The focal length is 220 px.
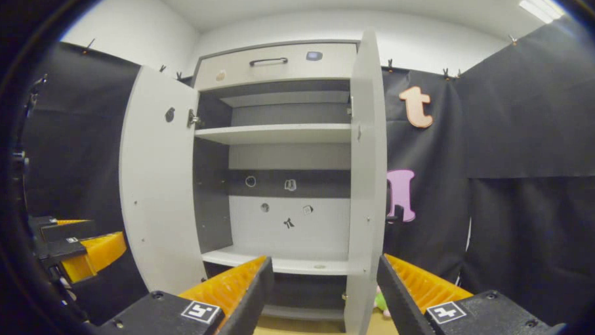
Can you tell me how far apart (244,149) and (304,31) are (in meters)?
1.202

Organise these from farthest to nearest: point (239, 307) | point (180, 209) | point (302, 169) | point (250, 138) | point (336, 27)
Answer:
point (336, 27), point (302, 169), point (250, 138), point (180, 209), point (239, 307)

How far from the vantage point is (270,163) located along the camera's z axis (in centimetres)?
87.9

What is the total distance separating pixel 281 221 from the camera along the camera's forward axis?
0.883 meters

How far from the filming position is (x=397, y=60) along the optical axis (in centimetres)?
110.8

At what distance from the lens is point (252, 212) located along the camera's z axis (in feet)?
2.955

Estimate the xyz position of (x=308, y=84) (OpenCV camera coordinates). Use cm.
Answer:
(2.7, -28.1, 58.4)

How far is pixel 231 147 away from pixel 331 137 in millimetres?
468

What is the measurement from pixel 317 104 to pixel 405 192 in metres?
0.659

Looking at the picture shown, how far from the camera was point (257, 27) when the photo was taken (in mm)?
1382

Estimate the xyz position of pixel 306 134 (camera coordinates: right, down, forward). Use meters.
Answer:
(0.023, -0.107, 0.591)

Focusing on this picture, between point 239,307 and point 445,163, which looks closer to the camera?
point 239,307

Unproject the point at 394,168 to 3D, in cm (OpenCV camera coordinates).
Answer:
(50.1, 0.2, 100.6)

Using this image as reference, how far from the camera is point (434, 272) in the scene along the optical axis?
91.6 cm

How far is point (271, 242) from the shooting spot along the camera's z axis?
883mm

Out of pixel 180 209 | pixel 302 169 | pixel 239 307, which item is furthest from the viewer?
pixel 302 169

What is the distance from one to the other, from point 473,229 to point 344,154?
92.4 centimetres

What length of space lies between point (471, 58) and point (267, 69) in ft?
5.533

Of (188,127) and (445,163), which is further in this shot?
(445,163)

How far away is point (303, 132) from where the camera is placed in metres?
0.570

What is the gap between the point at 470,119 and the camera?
889 millimetres

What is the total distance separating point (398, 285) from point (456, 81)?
150.6cm
